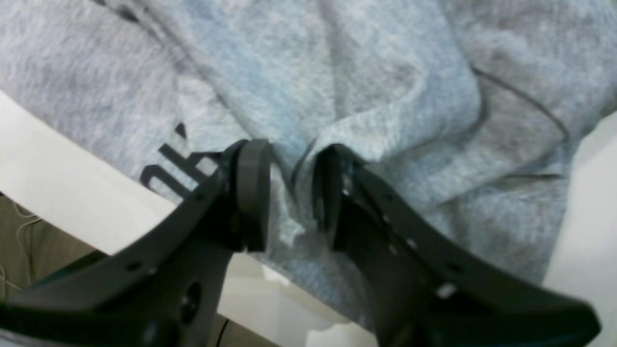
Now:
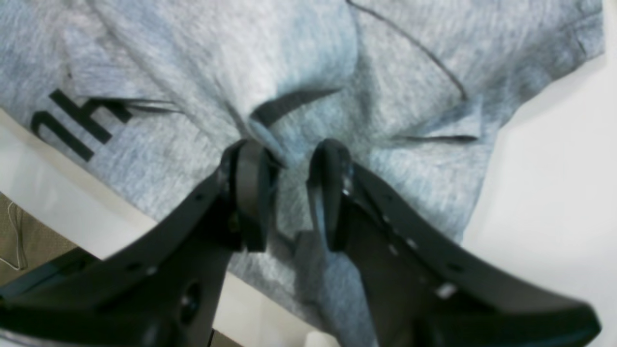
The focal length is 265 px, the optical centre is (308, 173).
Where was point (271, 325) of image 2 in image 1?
[273, 306]
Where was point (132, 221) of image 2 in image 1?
[138, 218]
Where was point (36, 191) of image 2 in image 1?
[48, 197]
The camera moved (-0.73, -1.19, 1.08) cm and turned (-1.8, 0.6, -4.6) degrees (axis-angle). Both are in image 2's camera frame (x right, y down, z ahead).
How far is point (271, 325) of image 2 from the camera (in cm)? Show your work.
In image 1: (273, 306)
Lens distortion: small
Without the rotation = (273, 306) rotated by (1.8, -0.6, 4.6) degrees = (261, 293)
Parallax in y = 293 - 325 = -32 px
Pixels from centre = 293 - 173 = 120 px
Depth = (focal length * move down - pixels from centre * move ahead) / parallax = (265 * (-1.19) - 120 * 1.08) / (-32) = (-315.35 - 129.6) / (-32) = -444.95 / (-32) = 13.9 cm
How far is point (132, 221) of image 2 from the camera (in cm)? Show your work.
In image 1: (138, 218)
Lens distortion: small
Without the rotation = (138, 218) rotated by (1.8, -0.6, 4.6) degrees = (132, 196)
Parallax in y = 196 - 221 = -25 px
Pixels from centre = 196 - 173 = 23 px
Depth = (focal length * move down - pixels from centre * move ahead) / parallax = (265 * (-1.19) - 23 * 1.08) / (-25) = (-315.35 - 24.84) / (-25) = -340.19 / (-25) = 13.6 cm
